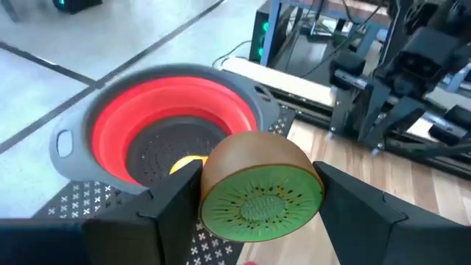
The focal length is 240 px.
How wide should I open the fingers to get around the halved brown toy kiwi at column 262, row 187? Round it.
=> Around 2 inches
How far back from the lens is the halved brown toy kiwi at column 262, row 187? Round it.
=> Around 3 inches
